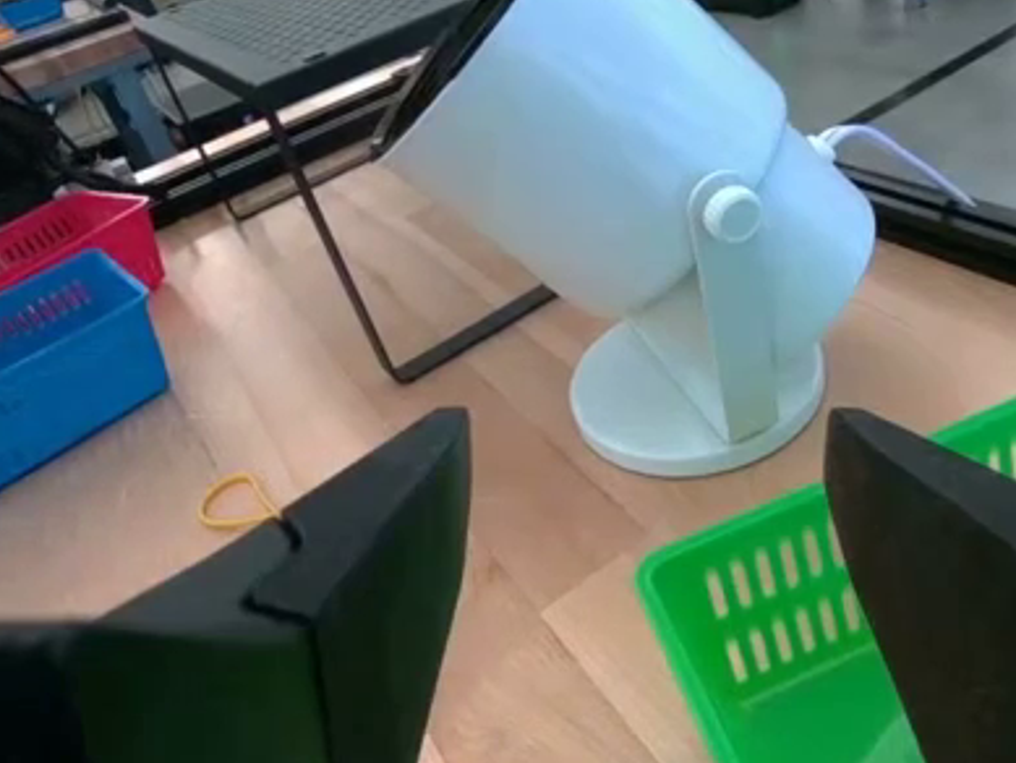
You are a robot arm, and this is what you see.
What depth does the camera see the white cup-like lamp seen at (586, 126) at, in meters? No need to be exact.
Approx. 0.24 meters.
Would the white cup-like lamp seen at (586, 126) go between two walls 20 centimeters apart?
Yes.
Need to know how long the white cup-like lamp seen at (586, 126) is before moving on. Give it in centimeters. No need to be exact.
Approx. 19 centimeters.
